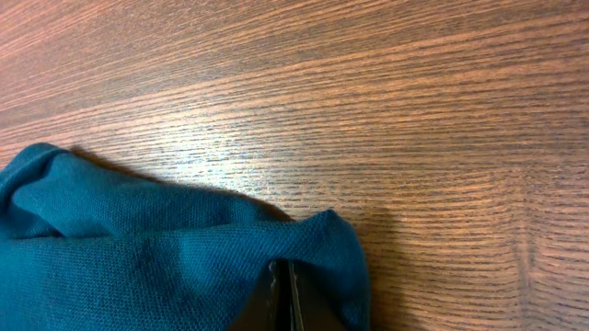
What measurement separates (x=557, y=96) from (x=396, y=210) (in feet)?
0.185

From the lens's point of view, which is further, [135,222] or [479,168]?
[135,222]

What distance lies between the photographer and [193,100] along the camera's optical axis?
0.463ft

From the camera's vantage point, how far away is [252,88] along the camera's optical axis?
5.04 inches

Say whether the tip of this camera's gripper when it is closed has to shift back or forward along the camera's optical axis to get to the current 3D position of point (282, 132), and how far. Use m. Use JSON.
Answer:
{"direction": "forward", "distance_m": 0.026}

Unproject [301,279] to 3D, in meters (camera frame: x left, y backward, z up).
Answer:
(-0.002, -0.076, -0.029)

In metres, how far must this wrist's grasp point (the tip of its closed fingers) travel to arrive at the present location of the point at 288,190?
0.034

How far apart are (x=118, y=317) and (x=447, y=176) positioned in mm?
129

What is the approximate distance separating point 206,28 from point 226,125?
0.049m

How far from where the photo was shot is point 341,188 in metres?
0.110

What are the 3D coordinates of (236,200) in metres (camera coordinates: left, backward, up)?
(0.023, -0.126, -0.015)

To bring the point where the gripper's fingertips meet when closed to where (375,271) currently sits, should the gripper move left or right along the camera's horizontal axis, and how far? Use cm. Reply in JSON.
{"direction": "right", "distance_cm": 2.9}

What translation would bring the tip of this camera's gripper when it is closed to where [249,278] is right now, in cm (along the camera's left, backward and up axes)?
(1.4, -0.9, -0.5)

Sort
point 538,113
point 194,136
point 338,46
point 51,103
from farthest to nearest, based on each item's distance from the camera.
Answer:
point 51,103 → point 194,136 → point 338,46 → point 538,113

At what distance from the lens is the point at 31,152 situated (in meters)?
0.177

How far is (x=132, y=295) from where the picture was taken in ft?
0.368

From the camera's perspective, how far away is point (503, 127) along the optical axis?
90 mm

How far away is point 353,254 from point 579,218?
0.206ft

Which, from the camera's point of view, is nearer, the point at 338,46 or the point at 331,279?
the point at 331,279

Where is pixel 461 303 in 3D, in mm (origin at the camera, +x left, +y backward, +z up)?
(-53, -92, -43)

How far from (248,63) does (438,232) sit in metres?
0.099

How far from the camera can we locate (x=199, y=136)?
0.455ft

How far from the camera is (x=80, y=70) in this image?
0.180 m

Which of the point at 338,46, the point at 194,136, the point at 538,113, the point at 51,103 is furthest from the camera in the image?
the point at 51,103

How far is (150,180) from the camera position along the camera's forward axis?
14.9 cm

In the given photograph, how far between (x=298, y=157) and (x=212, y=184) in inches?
1.71

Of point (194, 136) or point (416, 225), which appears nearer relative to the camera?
point (416, 225)
